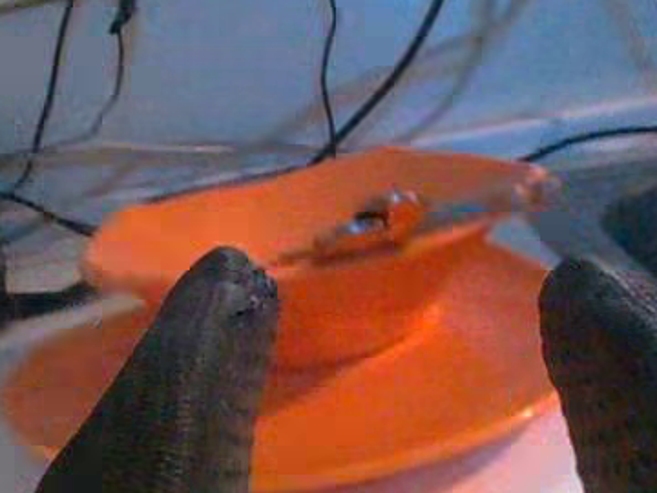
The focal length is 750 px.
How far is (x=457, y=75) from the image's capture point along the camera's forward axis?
57.3cm

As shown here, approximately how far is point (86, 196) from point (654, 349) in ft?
1.919

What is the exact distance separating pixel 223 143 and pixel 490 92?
0.214m

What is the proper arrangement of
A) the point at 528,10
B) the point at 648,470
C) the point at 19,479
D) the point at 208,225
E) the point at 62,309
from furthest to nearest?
the point at 528,10, the point at 62,309, the point at 208,225, the point at 19,479, the point at 648,470

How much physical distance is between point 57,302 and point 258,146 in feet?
0.665

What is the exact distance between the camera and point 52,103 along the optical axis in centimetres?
59.2

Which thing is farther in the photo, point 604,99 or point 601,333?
point 604,99

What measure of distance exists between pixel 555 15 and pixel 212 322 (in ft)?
1.778

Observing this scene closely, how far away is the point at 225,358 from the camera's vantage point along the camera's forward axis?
0.078 m

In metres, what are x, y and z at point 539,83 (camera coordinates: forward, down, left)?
(0.572, -0.127, -0.164)

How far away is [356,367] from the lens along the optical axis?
28.2 cm

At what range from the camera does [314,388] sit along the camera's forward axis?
274mm

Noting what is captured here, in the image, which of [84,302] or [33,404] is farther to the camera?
[84,302]

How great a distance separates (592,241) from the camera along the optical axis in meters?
0.398

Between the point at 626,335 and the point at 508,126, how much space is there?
0.525m

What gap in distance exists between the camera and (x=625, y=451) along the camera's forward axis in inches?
2.91

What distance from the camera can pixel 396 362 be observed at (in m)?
0.282

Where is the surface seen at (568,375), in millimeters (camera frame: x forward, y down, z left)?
(91, 16, -30)

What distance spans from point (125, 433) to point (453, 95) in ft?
1.777

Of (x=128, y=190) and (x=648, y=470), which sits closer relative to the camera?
(x=648, y=470)

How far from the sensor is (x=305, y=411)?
0.259 m

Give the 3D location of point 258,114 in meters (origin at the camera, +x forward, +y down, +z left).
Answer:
(0.577, -0.102, 0.056)

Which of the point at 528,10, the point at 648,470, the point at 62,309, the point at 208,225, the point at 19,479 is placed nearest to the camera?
the point at 648,470
